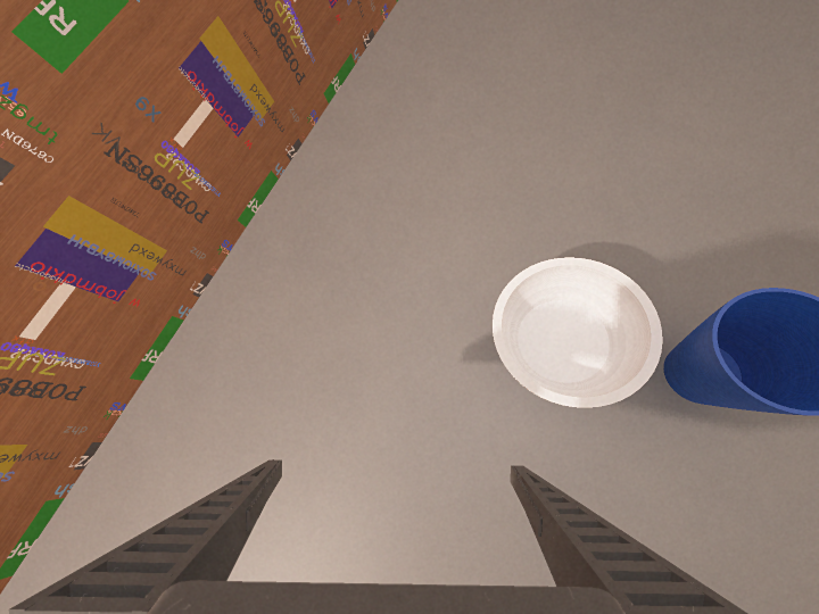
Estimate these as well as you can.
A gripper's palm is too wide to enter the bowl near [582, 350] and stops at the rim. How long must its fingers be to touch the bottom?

27mm

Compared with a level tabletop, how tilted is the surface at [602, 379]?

62°

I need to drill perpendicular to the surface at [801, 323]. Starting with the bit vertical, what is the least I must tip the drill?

83°

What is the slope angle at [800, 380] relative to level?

82°

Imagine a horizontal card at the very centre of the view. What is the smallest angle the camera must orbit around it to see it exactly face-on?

24°

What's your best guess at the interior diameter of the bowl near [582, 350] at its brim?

73mm

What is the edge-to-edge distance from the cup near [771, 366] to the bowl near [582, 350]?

10mm

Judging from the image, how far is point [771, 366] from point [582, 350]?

82mm

